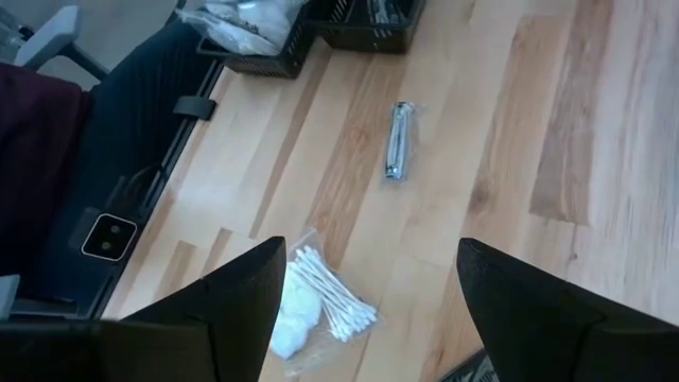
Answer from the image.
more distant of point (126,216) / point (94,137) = point (94,137)
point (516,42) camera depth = 12.5 inches
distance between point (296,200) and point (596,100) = 10.6 inches
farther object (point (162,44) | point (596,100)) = point (162,44)
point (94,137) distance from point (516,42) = 23.6 inches
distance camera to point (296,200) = 13.1 inches
